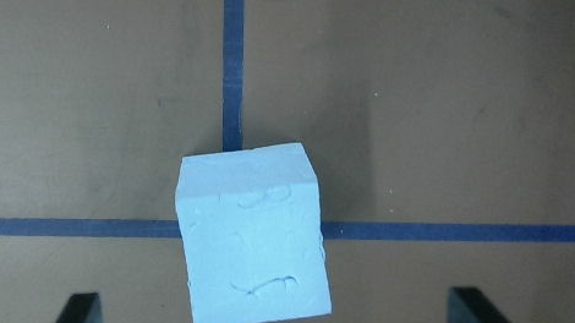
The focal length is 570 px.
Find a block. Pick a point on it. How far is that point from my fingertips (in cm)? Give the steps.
Where the fingertips would meet: at (270, 302), depth: about 16.0 cm
Block: at (246, 204), depth: about 23.1 cm
Forward = object depth - fingertip depth = 23.1 - 16.0 = 7.1 cm
Right of the fingertips: about -0.5 cm
Down from the fingertips: about -1.4 cm
Straight-line distance = sqrt(forward^2 + right^2 + down^2) = sqrt(7.1^2 + (-0.5)^2 + (-1.4)^2) = 7.3 cm
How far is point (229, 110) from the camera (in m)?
0.282
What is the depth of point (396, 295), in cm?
30.3
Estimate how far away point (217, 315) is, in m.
0.241
